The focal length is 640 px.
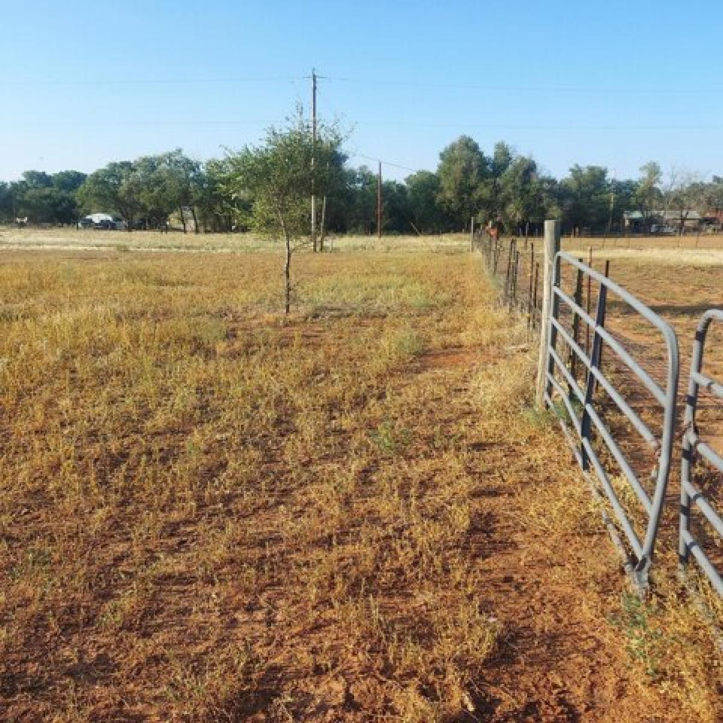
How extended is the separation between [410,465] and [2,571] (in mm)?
2933

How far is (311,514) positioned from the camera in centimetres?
445

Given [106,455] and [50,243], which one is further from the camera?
[50,243]

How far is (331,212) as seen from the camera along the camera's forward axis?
6250cm

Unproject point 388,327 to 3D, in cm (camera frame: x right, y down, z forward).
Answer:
(50, -62, 1172)

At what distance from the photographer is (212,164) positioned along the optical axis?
45.8ft

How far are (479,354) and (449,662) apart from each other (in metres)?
6.63

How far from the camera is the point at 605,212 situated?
72562mm

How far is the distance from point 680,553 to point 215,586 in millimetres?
2427

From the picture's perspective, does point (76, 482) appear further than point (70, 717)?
Yes

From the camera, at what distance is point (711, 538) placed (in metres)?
3.83

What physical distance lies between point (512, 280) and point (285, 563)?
10423 millimetres

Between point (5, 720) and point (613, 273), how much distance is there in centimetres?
2372

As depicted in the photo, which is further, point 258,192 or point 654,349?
point 258,192

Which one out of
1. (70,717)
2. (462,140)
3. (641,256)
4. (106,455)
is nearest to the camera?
(70,717)

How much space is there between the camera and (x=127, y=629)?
3.26 meters

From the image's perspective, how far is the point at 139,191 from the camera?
78.1 meters

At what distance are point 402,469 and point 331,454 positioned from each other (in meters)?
0.71

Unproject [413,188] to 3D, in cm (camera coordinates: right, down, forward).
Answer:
(555, -1860, 6938)

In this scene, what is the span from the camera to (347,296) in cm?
1605

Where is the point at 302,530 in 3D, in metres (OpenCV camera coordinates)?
(-0.39, 1.10, 4.19)

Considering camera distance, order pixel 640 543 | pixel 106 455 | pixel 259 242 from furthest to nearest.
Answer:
pixel 259 242
pixel 106 455
pixel 640 543

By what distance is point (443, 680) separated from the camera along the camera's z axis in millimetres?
2816
